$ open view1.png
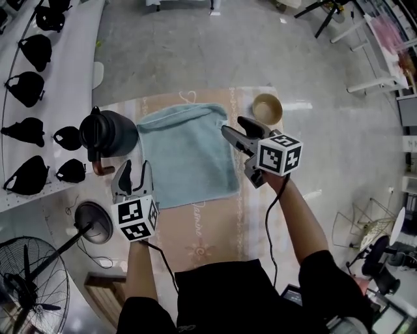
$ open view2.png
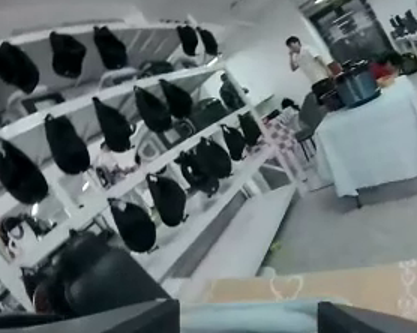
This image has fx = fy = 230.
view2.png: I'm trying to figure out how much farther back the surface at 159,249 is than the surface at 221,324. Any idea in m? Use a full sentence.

Relative to the camera, the surface at 159,249 is deeper than the surface at 221,324 by 0.73 m.

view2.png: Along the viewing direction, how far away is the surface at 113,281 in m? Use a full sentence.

The surface at 113,281 is at a depth of 0.32 m.

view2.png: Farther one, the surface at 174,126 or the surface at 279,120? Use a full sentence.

For the surface at 174,126 versus the surface at 279,120, the deeper object is the surface at 279,120.

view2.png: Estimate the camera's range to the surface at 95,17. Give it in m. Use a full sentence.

The surface at 95,17 sits 2.03 m from the camera.

